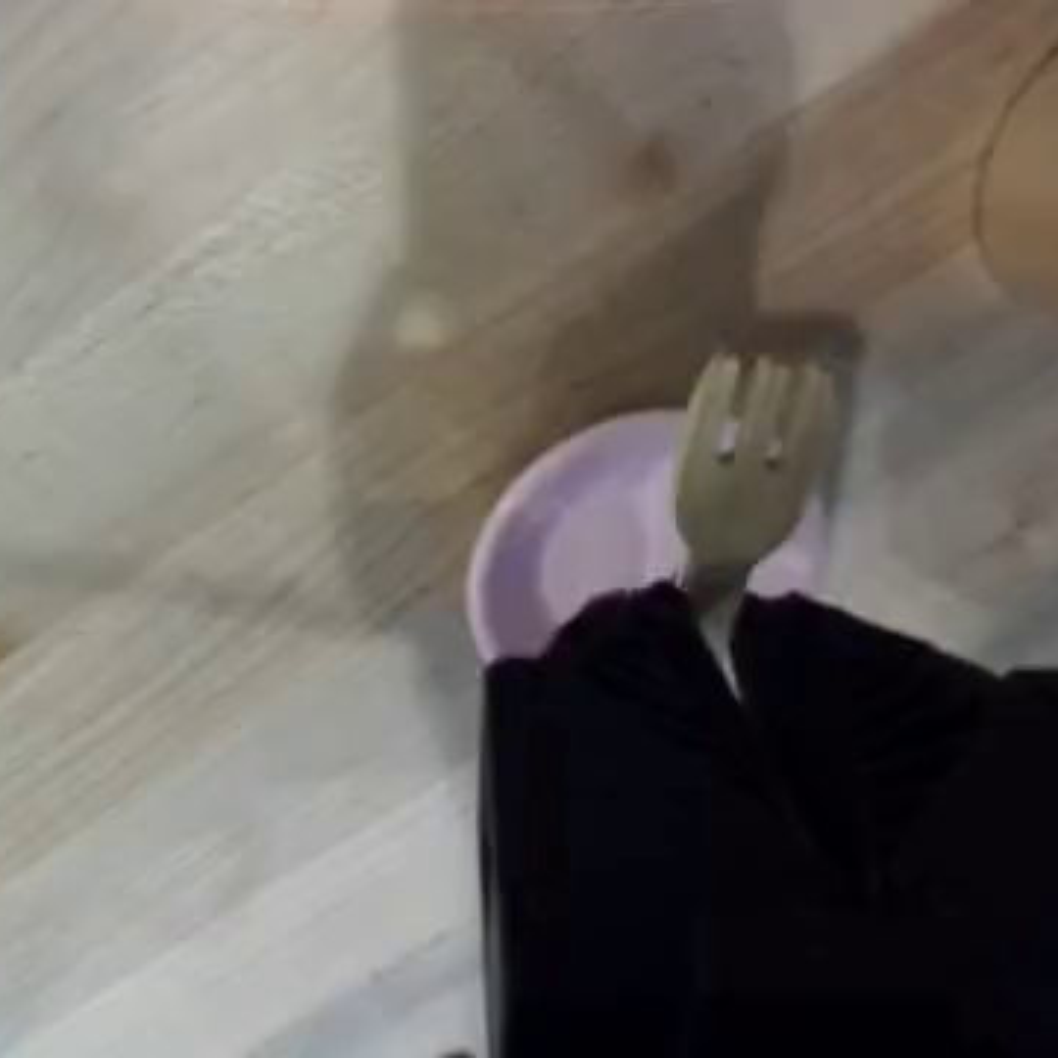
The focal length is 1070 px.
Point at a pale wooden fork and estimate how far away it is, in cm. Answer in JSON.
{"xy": [759, 415], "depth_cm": 18.5}
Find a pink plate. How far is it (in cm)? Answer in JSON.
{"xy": [577, 542], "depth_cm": 23.3}
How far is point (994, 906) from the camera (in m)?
0.115
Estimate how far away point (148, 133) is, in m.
0.184
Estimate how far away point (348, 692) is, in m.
0.248
